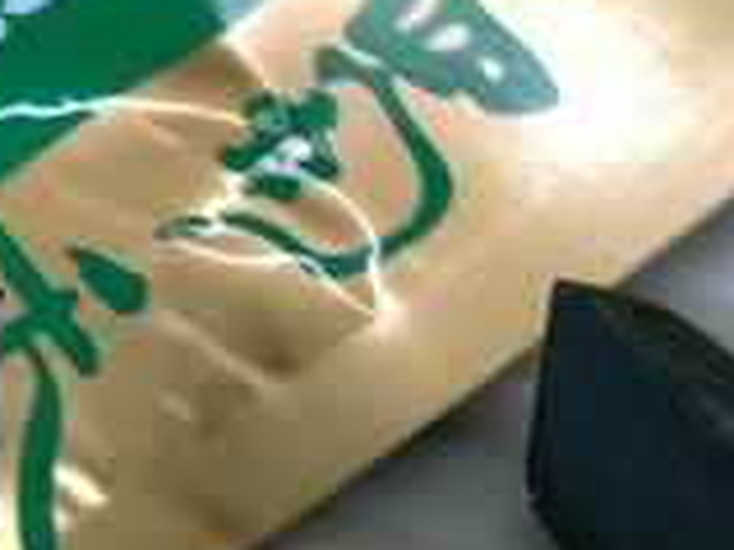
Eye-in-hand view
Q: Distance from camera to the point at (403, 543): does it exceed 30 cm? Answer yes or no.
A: No
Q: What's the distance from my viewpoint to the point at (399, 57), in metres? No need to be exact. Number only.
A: 0.13
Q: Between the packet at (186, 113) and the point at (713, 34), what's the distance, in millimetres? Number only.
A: 63
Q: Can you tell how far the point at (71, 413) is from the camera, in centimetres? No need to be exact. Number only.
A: 12
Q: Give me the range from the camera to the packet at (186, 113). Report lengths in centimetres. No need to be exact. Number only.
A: 13
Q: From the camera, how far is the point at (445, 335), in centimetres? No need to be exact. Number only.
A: 12
